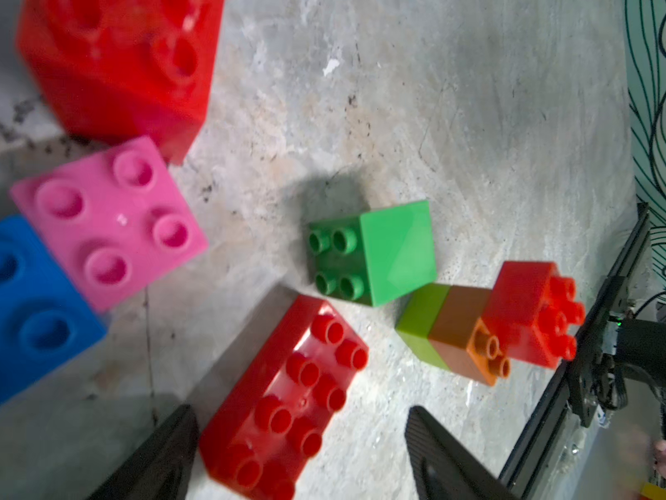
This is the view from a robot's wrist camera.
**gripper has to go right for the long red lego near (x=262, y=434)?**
no

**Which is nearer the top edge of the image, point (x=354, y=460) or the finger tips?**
The finger tips are closer to the top edge than point (x=354, y=460).

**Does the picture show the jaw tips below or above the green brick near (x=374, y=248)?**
In the picture, the jaw tips are below the green brick near (x=374, y=248).

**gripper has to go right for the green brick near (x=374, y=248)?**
yes

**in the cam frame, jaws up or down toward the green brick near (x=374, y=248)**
Up, as the camera sees it.

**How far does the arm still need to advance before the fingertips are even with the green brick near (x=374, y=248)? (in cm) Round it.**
Roughly 3 centimeters.

